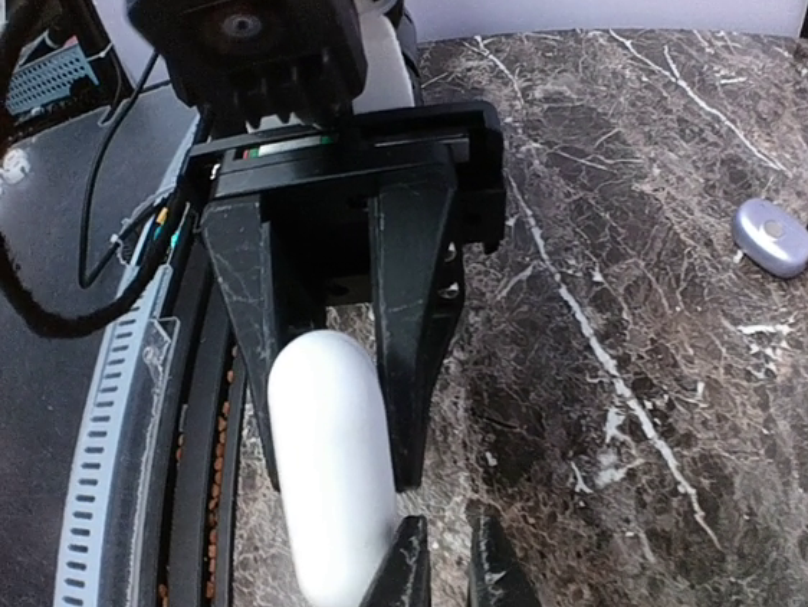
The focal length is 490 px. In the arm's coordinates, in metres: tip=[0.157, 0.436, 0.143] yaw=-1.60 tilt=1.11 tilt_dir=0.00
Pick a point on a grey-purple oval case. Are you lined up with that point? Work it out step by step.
Grey-purple oval case: at (771, 238)
Going straight down, the gripper lands at: (469, 579)
Error right in the image: about 0.205 m
Error up in the image: about 0.175 m
Image right, in the arm's axes = (cos(yaw), sin(yaw)) = (cos(-1.60), sin(-1.60)) = (-0.029, -1.000)
Image up, in the arm's axes = (-sin(yaw), cos(yaw)) = (1.000, -0.029)
Move = error right * image right + error up * image up = 0.205 * (-0.029, -1.000) + 0.175 * (1.000, -0.029) = (0.169, -0.210) m
New position = tip + move = (0.157, 0.436) + (0.169, -0.210) = (0.326, 0.226) m
Distance to move = sqrt(0.169^2 + (-0.210)^2) = 0.270 m
Lined up (within 0.02 m)? 0.270 >= 0.02, so no
